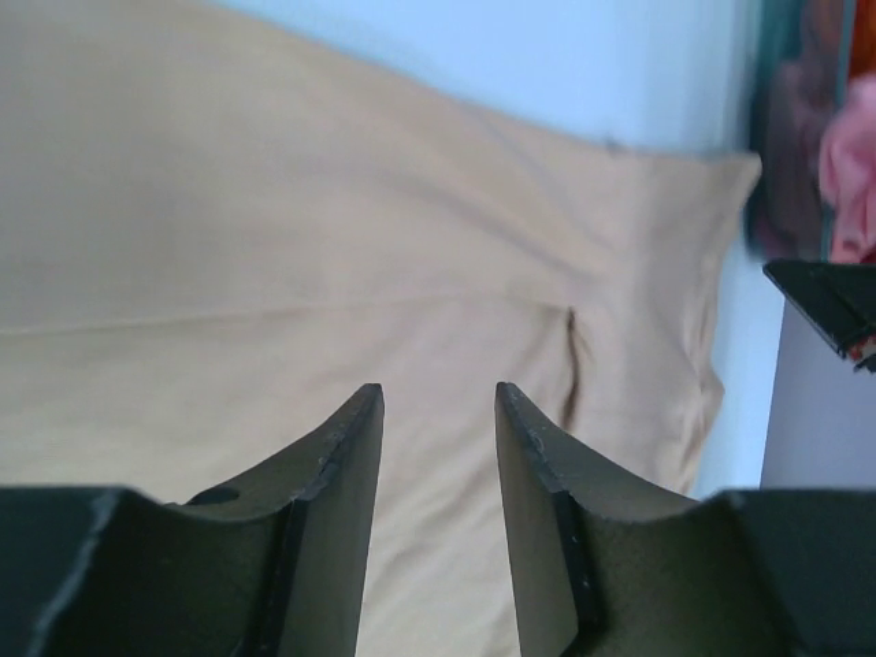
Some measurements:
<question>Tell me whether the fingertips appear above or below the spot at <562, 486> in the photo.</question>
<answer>above</answer>
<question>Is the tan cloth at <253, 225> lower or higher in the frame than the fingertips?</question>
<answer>higher</answer>
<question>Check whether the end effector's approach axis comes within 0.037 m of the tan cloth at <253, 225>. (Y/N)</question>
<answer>N</answer>
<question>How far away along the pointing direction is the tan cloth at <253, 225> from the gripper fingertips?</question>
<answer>7.9 cm</answer>
